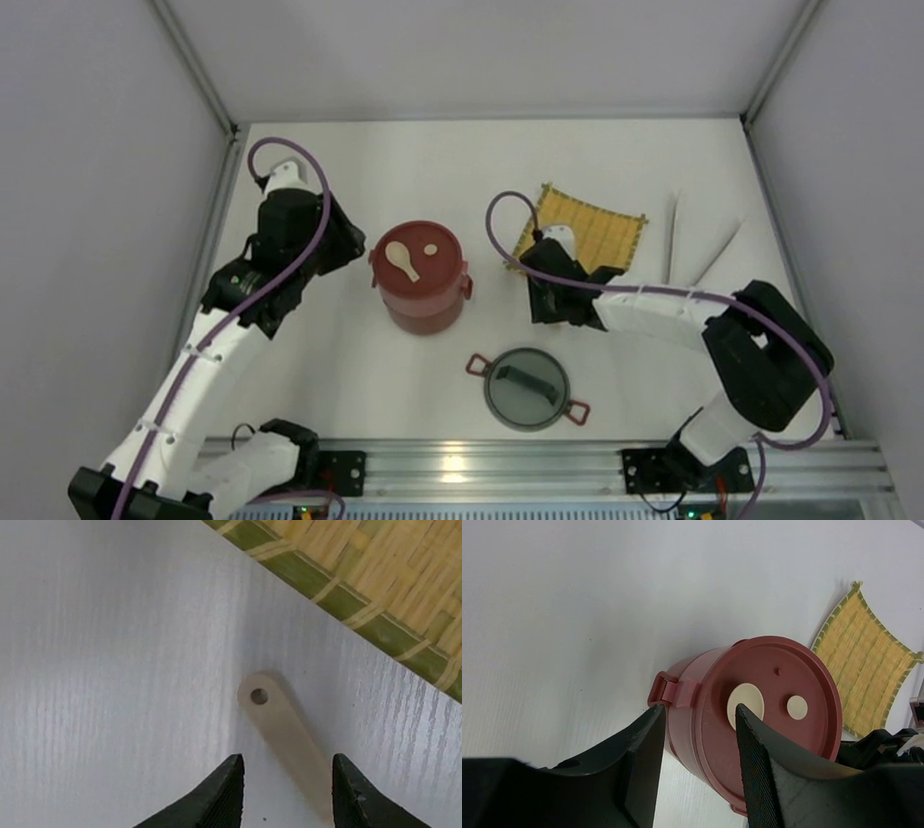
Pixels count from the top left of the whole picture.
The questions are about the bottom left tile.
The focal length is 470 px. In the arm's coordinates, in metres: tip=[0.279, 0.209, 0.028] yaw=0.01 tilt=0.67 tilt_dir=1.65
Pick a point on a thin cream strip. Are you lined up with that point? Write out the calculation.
Thin cream strip: at (273, 713)
Spot straight below the gripper: (288, 748)
Offset right in the picture ≈ -0.005 m
Offset up in the picture ≈ 0.013 m
Picture right, in the arm's axes = (cos(yaw), sin(yaw)) = (cos(0.01), sin(0.01)) = (1.000, 0.010)
Picture up, in the arm's axes = (-sin(yaw), cos(yaw)) = (-0.010, 1.000)
Move = offset right × picture right + offset up × picture up = -0.005 × (1.000, 0.010) + 0.013 × (-0.010, 1.000) = (-0.005, 0.013) m
Goal = tip + move = (0.279, 0.209) + (-0.005, 0.013) = (0.274, 0.222) m
Length of the move = √((-0.005)² + 0.013²) = 0.014 m
Lined up (within 0.02 m)? 0.014 < 0.02, so yes
